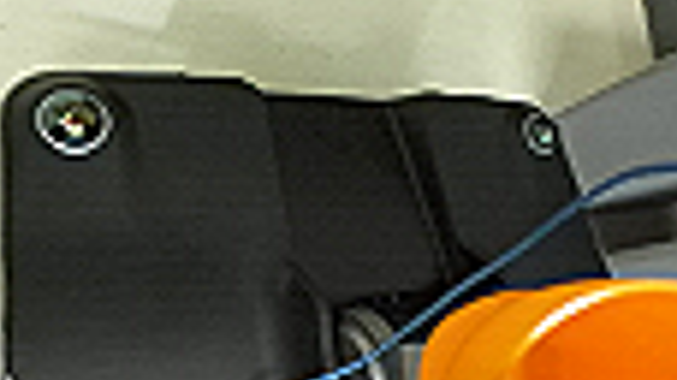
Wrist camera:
Q1. Which is closer to where the photo was taken from, the point at (282,32) or the point at (20,198)?
A1. the point at (20,198)

Q2. camera distance: the point at (626,311) less than the point at (210,20)?
A2. yep

Q3. Along the viewing direction, how far away is the point at (26,80)? No need to be exact. Don't use digits.
A3. four hundred thirty-one millimetres

Q4. which is deeper the point at (317,56) or the point at (50,139)
A4. the point at (317,56)

Q5. What is the direct line distance between the point at (50,139) and the point at (626,311)? No need to be exact. Don't use digits.
A5. four hundred eighteen millimetres

